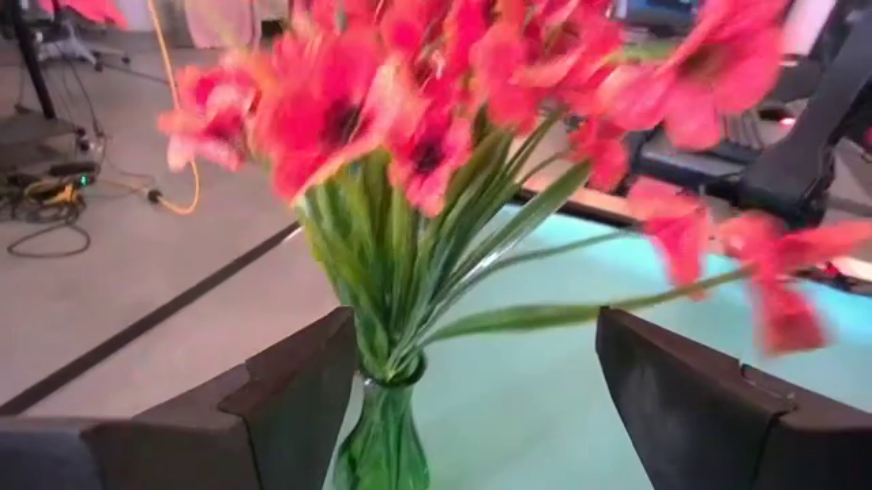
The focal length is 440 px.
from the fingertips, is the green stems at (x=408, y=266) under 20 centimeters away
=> yes
